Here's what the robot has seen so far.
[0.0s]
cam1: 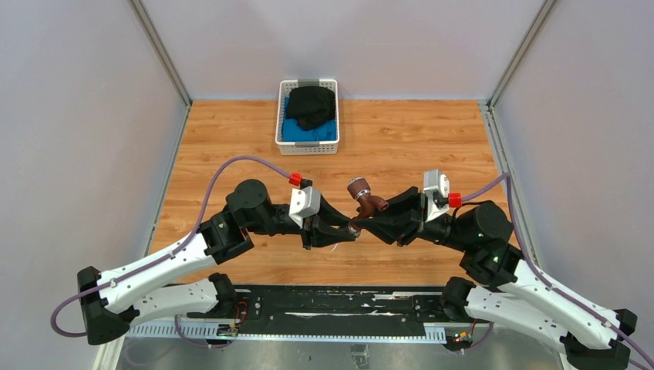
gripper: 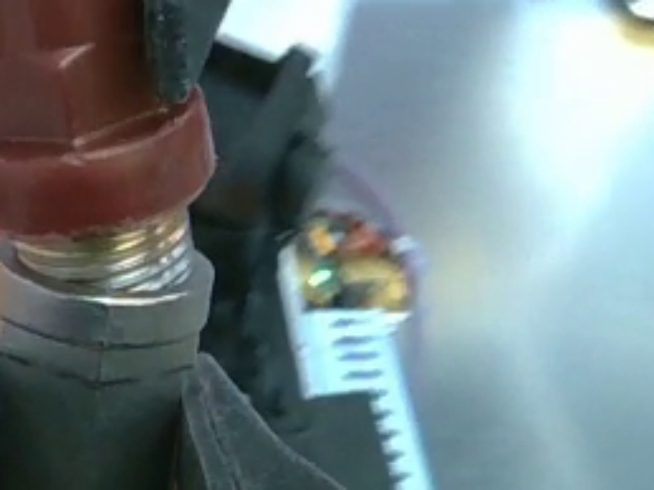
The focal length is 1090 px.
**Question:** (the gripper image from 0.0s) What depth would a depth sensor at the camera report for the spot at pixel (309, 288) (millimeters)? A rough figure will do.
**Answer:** 580 millimeters

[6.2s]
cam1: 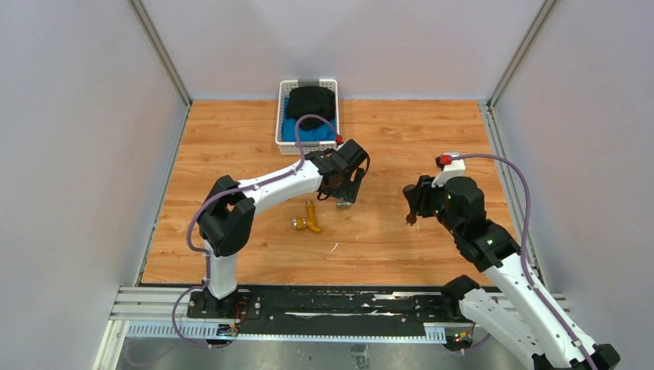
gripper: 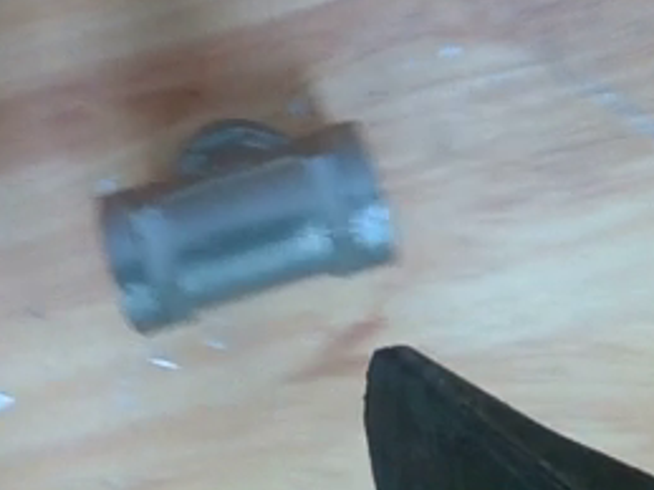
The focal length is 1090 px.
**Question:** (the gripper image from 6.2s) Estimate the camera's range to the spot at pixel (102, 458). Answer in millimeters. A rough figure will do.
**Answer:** 229 millimeters

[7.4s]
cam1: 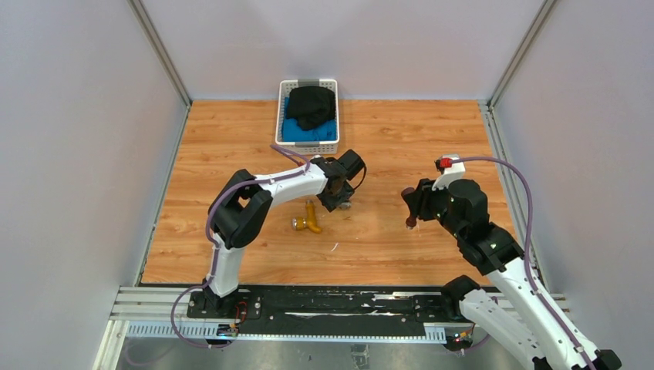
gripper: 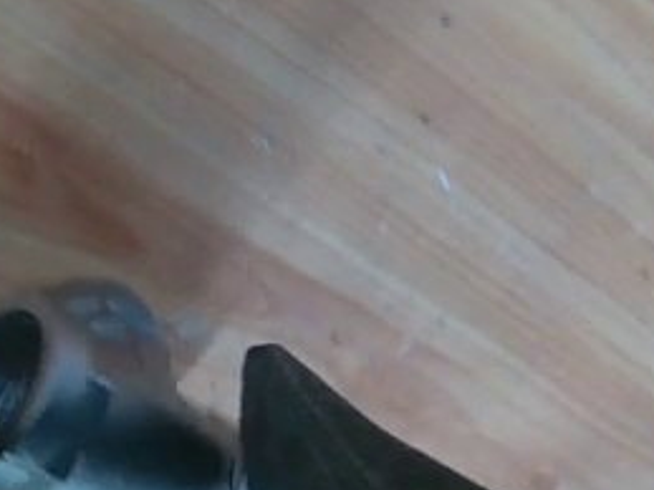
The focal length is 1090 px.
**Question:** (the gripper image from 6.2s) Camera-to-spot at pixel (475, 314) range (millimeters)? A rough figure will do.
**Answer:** 229 millimeters

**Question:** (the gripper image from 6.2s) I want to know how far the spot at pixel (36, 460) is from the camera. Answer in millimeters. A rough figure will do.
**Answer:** 227 millimeters

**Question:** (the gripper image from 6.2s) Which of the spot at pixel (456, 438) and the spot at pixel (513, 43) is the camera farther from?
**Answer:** the spot at pixel (513, 43)

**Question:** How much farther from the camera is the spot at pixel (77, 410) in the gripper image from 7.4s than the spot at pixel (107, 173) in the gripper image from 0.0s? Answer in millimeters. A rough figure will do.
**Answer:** 20 millimeters

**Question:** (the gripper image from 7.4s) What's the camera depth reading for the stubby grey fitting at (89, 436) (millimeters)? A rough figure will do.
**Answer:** 133 millimeters

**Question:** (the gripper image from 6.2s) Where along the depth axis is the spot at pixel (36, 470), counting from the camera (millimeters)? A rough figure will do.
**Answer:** 228 millimeters

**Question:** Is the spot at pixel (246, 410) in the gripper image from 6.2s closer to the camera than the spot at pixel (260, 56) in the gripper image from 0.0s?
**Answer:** yes

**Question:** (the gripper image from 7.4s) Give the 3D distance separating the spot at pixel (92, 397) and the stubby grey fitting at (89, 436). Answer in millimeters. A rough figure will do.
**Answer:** 5 millimeters

